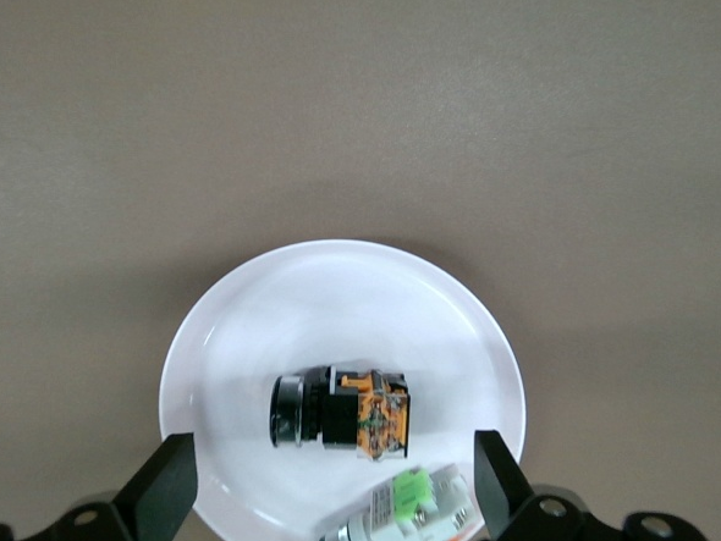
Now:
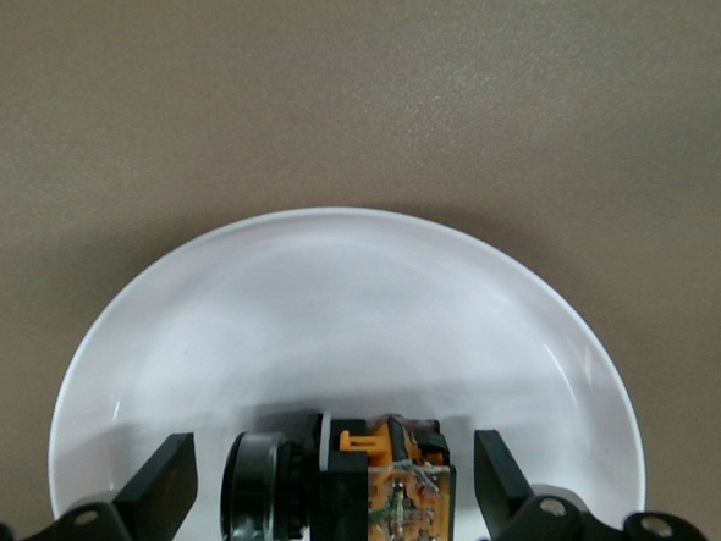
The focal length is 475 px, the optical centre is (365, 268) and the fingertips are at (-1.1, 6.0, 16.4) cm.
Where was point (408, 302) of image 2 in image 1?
[386, 298]
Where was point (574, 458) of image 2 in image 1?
[488, 399]
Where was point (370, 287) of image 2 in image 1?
[362, 288]
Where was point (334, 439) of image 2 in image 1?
[338, 380]
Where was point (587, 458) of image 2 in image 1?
[496, 399]
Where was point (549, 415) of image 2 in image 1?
[473, 371]
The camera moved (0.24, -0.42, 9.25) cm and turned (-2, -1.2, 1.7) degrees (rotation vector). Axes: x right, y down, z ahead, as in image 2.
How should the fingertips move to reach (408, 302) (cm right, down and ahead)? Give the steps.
Match in image 1: (386, 298)
Lens distortion: small
With the camera's turn undone = (386, 298) rotated by (2, 1.2, -1.7) degrees = (397, 281)
Shift in y = 281 - 302 = -21 px
Pixels from centre = 281 - 268 = 13 px
Depth = (focal length * move down - pixels from centre * move ahead) / shift = (475 * (-0.42) - 13 * 9.25) / (-21) = (-199.5 - 120.25) / (-21) = -319.75 / (-21) = 15.2 cm
Right of the camera = (x - centre x) * depth / focal length = (408 - 365) * 15.2 / 475 = 1.4 cm
Down from the camera = (y - centre y) * depth / focal length = (302 - 268) * 15.2 / 475 = 1.1 cm
Offset = (right, down, depth) - fingertips = (1.4, 1.1, 15.2) - (-1.1, 6.0, 16.4) = (2.5, -4.9, -1.2) cm
Between the fingers? no
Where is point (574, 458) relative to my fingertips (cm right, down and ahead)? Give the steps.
Match in image 1: (488, 399)
Lens distortion: small
With the camera's turn undone = (488, 399) rotated by (2, 1.2, -1.7) degrees = (501, 378)
Shift in y = 378 - 458 = -80 px
Pixels from centre = 378 - 268 = 110 px
Depth = (focal length * move down - pixels from centre * move ahead) / shift = (475 * (-0.42) - 110 * 9.25) / (-80) = (-199.5 - 1017.5) / (-80) = -1217 / (-80) = 15.2 cm
Right of the camera ≈ 6.8 cm
Down from the camera ≈ 6.2 cm
Offset = (right, down, depth) - fingertips = (6.8, 6.2, 15.2) - (-1.1, 6.0, 16.4) = (7.9, 0.2, -1.2) cm
Between the fingers? no
